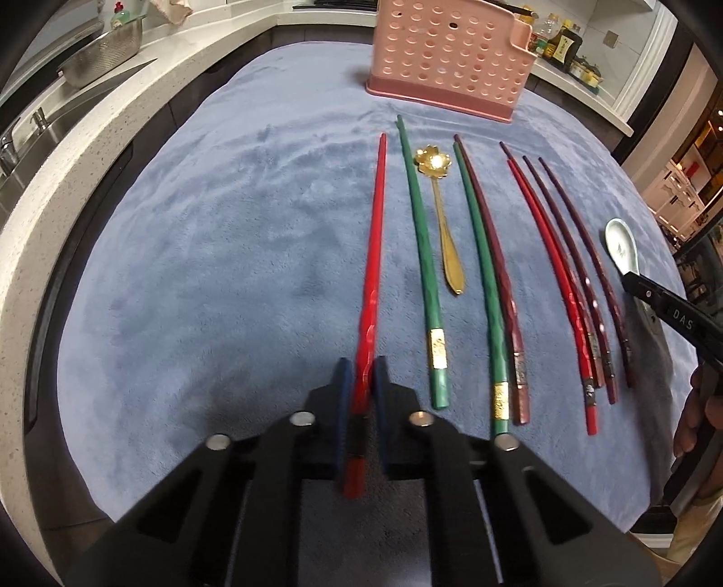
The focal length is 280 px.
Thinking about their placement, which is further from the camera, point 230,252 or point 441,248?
point 441,248

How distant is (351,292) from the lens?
14.1 cm

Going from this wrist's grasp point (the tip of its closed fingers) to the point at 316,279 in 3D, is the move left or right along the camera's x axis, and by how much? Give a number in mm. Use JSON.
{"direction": "left", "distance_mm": 23}

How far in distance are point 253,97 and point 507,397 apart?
1.164ft

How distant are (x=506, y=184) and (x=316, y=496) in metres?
0.252

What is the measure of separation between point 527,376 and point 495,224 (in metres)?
0.106

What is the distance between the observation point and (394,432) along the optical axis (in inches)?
3.03

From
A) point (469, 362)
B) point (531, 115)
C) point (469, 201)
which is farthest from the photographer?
point (531, 115)

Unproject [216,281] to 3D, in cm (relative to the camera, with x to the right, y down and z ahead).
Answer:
(-7.7, -0.6, 13.3)

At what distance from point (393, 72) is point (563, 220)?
0.225 m

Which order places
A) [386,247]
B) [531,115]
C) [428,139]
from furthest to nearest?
[531,115] → [428,139] → [386,247]

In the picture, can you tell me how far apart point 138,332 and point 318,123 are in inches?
8.28

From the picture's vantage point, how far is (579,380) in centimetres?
13.3

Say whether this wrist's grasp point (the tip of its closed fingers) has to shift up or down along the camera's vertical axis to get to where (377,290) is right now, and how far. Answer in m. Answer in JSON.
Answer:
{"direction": "up", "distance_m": 0.036}

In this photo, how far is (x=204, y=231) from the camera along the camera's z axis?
0.143m

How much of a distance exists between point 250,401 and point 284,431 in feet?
0.173

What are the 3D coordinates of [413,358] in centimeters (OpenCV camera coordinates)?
(2.5, 3.2, 13.1)

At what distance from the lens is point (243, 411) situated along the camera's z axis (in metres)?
0.112

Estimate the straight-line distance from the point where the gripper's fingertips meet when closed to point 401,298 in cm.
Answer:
4.0

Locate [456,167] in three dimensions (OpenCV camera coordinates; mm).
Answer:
(76, -101, 199)

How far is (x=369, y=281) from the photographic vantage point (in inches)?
5.62

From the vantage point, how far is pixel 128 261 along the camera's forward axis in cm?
12.9

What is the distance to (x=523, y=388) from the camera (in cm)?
12.5

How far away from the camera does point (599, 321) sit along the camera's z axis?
150 mm

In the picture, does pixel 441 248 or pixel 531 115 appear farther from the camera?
pixel 531 115

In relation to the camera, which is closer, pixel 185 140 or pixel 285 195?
pixel 285 195

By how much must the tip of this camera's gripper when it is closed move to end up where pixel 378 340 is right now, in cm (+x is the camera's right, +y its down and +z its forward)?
(0.8, -1.2, 0.3)
